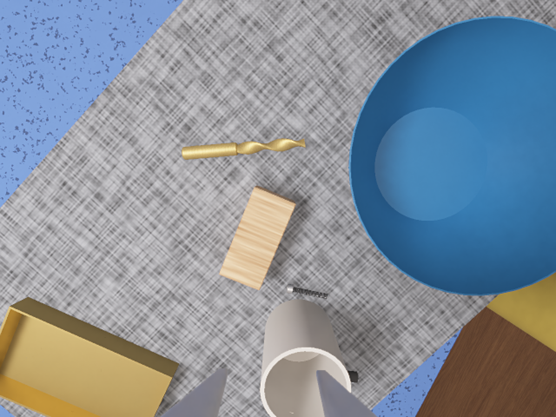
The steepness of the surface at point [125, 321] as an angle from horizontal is 0°.
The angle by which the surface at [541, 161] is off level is 60°.
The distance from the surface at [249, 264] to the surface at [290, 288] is 5.7 cm.
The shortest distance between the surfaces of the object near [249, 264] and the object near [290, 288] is 2.7 cm.
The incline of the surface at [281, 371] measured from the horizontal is 90°.
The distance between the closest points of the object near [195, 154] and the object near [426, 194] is 5.3 cm.
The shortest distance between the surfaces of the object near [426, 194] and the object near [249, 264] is 5.3 cm.
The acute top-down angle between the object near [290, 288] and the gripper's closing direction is 11°.
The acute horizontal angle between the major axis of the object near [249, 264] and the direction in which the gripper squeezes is 69°.
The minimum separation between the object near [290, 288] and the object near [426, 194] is 8.9 cm.
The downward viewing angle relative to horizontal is 83°.
